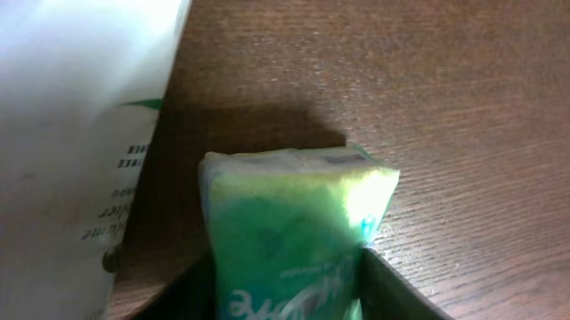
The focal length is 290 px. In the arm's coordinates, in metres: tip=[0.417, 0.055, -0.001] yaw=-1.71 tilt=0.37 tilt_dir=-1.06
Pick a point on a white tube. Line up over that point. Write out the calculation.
White tube: pixel (80, 116)
Spot straight below the gripper: (281, 264)
Gap right in the picture: about -0.053 m
Gap up in the picture: about 0.049 m
Picture right, in the arm's axes = (cos(yaw), sin(yaw)) = (cos(-1.71), sin(-1.71)) = (-0.139, -0.990)
Picture up, in the arm's axes = (-sin(yaw), cos(yaw)) = (0.990, -0.139)
Move = gap right * picture right + gap up * picture up = -0.053 * (-0.139, -0.990) + 0.049 * (0.990, -0.139) = (0.056, 0.046) m
New position = tip + move = (0.417, 0.055) + (0.056, 0.046) = (0.473, 0.101) m
Length of the move = sqrt(0.056^2 + 0.046^2) = 0.072 m
Lined up before moving (within 0.02 m)? 0.072 >= 0.02, so no
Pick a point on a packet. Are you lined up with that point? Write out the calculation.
Packet: pixel (294, 204)
Spot straight below the gripper: (281, 264)
Gap right in the picture: about -0.003 m
Gap up in the picture: about 0.029 m
Picture right, in the arm's axes = (cos(yaw), sin(yaw)) = (cos(-1.71), sin(-1.71)) = (-0.139, -0.990)
Picture up, in the arm's axes = (-sin(yaw), cos(yaw)) = (0.990, -0.139)
Move = gap right * picture right + gap up * picture up = -0.003 * (-0.139, -0.990) + 0.029 * (0.990, -0.139) = (0.029, -0.001) m
New position = tip + move = (0.417, 0.055) + (0.029, -0.001) = (0.446, 0.054) m
Length of the move = sqrt(0.029^2 + (-0.001)^2) = 0.029 m
Lined up (within 0.02 m)? 0.029 >= 0.02, so no
